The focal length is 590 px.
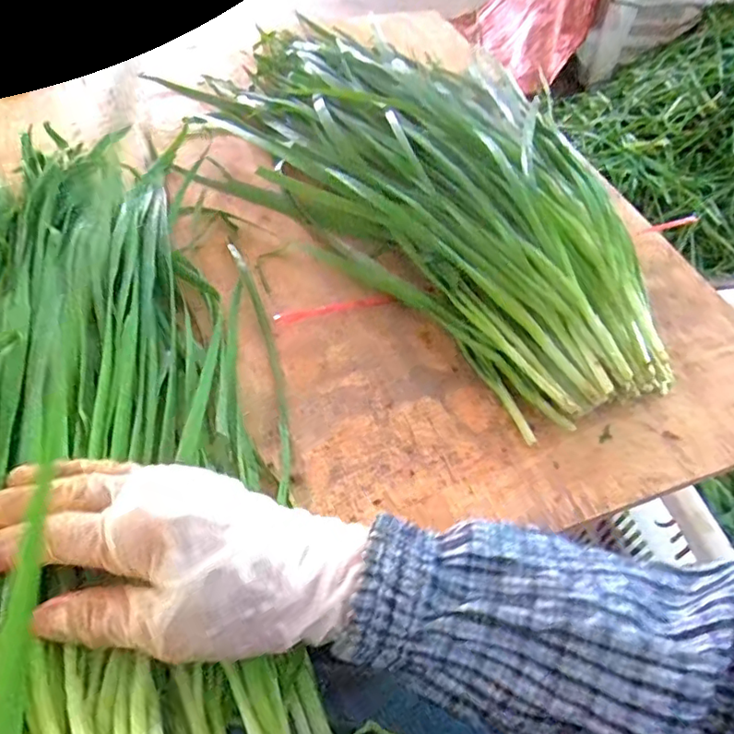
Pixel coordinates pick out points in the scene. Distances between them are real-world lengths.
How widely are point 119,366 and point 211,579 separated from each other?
159mm

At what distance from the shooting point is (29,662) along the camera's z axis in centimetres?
21.7

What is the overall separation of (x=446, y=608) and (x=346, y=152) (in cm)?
34.1

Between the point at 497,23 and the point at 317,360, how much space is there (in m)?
1.86

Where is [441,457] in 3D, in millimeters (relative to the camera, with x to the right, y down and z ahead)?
(42, 51, 334)

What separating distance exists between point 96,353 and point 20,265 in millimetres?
87

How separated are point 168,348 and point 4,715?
18.6 centimetres

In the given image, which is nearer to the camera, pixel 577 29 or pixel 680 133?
pixel 680 133

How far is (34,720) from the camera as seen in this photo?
203 mm

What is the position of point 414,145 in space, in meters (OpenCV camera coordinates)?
(0.034, -0.161, 0.428)

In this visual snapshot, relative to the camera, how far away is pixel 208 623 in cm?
20.5

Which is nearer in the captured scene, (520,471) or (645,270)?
(520,471)

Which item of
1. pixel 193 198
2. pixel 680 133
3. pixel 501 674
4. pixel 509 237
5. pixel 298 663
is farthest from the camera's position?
pixel 680 133

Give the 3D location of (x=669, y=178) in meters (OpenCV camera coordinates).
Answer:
(0.629, -0.391, 1.225)

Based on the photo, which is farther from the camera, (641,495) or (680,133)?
(680,133)

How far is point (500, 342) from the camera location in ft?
1.17

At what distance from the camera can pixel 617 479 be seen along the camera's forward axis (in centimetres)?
33.5

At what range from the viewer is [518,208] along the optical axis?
1.245 feet

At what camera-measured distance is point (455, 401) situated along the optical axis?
360 millimetres

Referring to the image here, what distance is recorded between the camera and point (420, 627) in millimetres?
208

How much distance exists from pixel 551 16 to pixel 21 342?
177.5cm

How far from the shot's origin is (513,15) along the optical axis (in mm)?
1751

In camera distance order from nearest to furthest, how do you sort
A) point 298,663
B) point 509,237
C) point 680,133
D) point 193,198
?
point 298,663, point 509,237, point 193,198, point 680,133
